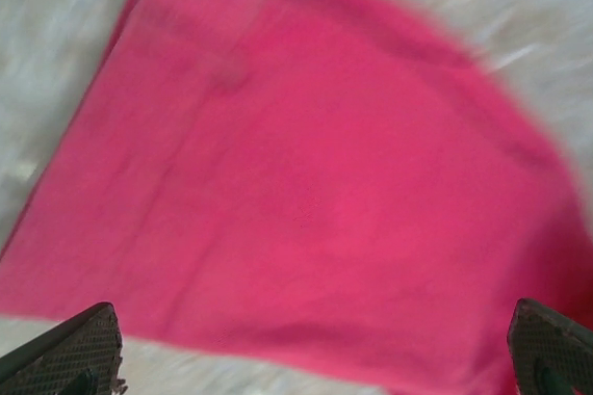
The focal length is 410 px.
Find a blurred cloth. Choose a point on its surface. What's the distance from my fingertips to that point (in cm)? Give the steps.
Where the fingertips would meet: at (314, 324), depth ≈ 9.6 cm
Blurred cloth: at (309, 190), depth ≈ 23.7 cm
Forward = object depth − fingertip depth = 23.7 − 9.6 = 14.1 cm
Right of the fingertips ≈ -0.1 cm
Down from the fingertips ≈ -2.9 cm
Straight-line distance = √(forward² + right² + down²) = √(14.1² + (-0.1)² + (-2.9)²) = 14.4 cm
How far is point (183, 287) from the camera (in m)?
0.217
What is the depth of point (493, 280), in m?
0.367
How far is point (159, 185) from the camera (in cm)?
19.0
